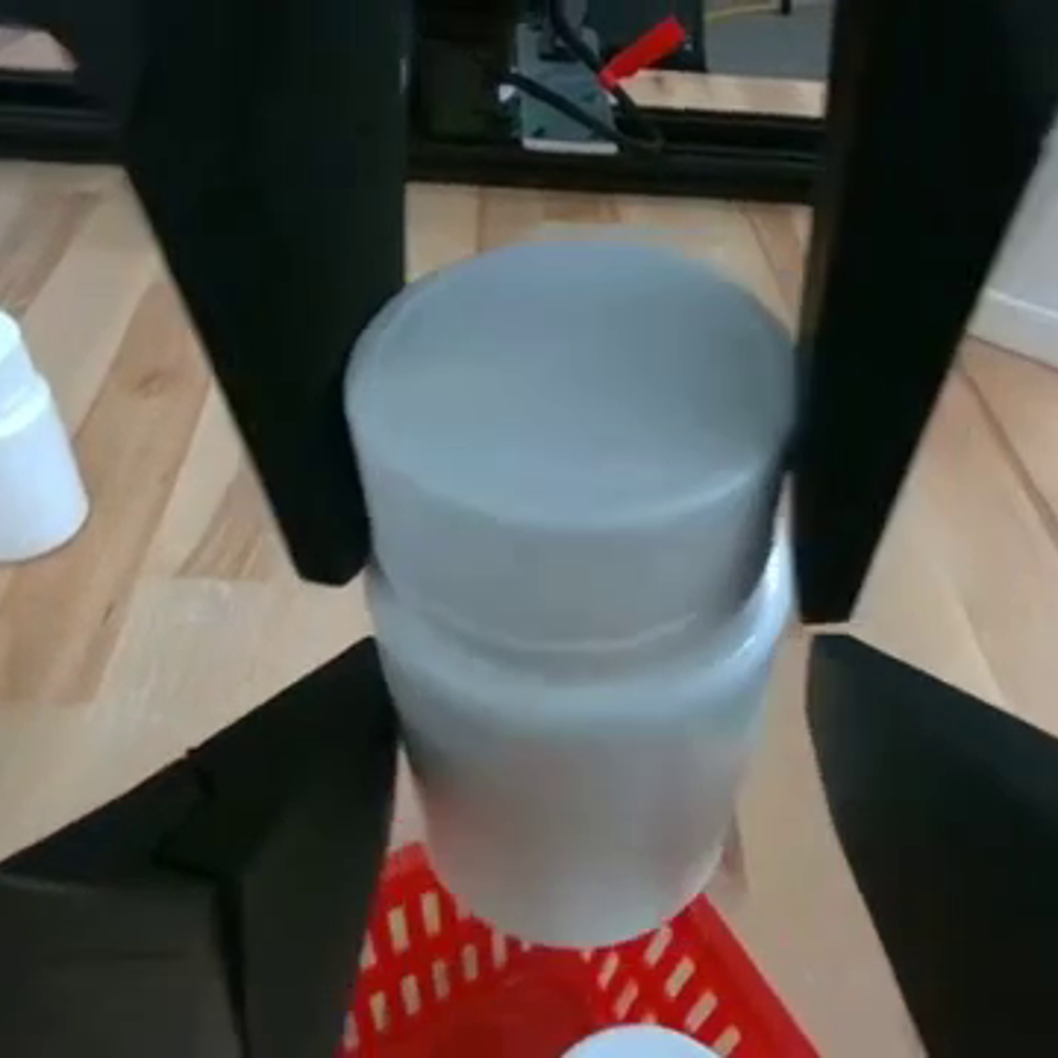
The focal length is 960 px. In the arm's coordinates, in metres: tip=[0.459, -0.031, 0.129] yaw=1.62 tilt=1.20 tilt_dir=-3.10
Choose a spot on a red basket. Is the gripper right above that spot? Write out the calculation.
Red basket: at (468, 994)
Where the gripper would land: (631, 686)
Error right in the picture ≈ -0.022 m
Error up in the picture ≈ 0.017 m, after correcting for the viewing angle (in raw pixels, the point is below the landing spot)
Picture right, in the arm's axes = (cos(yaw), sin(yaw)) = (cos(1.62), sin(1.62)) = (-0.049, 0.999)
Picture up, in the arm's axes = (-sin(yaw), cos(yaw)) = (-0.999, -0.049)
Move = error right × picture right + error up × picture up = -0.022 × (-0.049, 0.999) + 0.017 × (-0.999, -0.049) = (-0.016, -0.023) m
Goal = tip + move = (0.459, -0.031) + (-0.016, -0.023) = (0.443, -0.054) m
Length of the move = √((-0.016)² + (-0.023)²) = 0.028 m
Lined up (within 0.02 m)? 0.028 ≥ 0.02, so no
